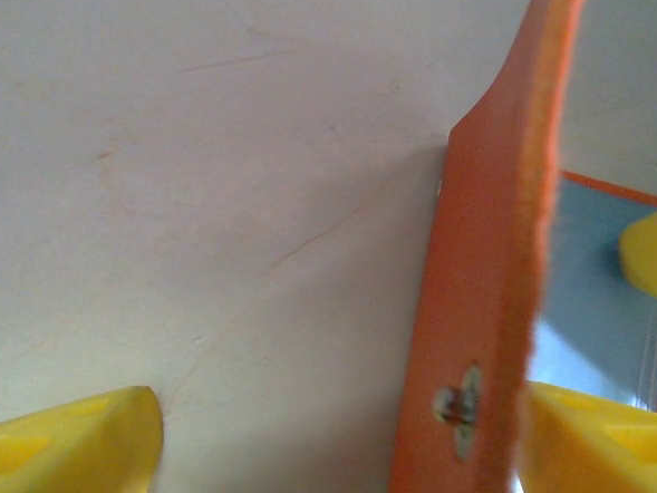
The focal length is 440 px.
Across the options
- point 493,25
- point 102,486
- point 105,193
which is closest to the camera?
point 102,486

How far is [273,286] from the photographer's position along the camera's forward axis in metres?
0.101

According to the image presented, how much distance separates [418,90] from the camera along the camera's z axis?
11.2 centimetres

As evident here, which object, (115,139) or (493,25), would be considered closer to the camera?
(115,139)

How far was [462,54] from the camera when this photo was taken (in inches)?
4.52

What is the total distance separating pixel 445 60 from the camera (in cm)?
11.4

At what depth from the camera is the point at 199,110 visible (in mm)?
100

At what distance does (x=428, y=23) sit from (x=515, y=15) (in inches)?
1.04

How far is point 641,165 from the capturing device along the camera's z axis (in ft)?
0.409

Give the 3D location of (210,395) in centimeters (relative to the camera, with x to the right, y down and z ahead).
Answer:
(-2.6, 3.3, 9.6)

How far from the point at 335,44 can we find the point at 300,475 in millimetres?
103

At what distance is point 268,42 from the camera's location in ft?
0.342

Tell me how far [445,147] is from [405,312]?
0.142 feet

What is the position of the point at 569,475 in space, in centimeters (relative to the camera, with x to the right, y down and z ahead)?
(3.9, 3.7, 7.1)

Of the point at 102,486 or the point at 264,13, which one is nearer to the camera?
the point at 102,486

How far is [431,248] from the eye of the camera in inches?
4.22

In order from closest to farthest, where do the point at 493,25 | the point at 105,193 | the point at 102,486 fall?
the point at 102,486 < the point at 105,193 < the point at 493,25

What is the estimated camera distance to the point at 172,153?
0.098m

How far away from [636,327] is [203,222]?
0.380 ft

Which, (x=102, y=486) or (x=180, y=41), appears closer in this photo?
(x=102, y=486)

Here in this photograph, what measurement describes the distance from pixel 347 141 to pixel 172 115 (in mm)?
41

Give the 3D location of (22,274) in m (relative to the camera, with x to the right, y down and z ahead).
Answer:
(-0.064, 0.006, 0.090)
